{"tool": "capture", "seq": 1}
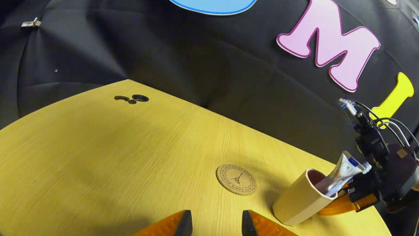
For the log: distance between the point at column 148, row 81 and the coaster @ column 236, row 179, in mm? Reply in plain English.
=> Roughly 486 millimetres.
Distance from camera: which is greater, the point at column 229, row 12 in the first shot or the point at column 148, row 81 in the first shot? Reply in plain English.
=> That would be the point at column 148, row 81 in the first shot.
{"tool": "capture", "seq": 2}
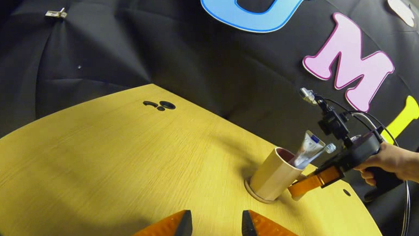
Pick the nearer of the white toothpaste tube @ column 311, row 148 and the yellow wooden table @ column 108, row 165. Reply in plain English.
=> It looks like the yellow wooden table is nearer.
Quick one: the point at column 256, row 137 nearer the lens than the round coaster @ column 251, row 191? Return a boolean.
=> false
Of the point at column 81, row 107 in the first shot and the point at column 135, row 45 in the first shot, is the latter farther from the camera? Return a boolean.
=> true
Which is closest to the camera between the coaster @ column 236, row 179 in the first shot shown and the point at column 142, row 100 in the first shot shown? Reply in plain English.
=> The coaster @ column 236, row 179 in the first shot shown.
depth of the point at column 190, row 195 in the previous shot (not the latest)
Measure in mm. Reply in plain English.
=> Somewhere near 237 millimetres.
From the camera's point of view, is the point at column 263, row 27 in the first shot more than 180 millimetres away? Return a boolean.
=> true
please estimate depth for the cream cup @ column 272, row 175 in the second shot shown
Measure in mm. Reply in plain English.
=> Estimated at 290 millimetres.
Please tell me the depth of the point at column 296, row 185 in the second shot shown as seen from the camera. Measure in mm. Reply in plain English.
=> About 282 millimetres.
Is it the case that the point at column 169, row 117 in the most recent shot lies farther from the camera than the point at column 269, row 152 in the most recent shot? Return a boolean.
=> false
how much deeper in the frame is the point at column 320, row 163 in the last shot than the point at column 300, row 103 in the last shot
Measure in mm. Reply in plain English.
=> 97 millimetres behind.
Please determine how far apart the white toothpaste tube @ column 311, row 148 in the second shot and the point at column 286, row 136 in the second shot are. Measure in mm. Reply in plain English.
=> My estimate is 366 millimetres.
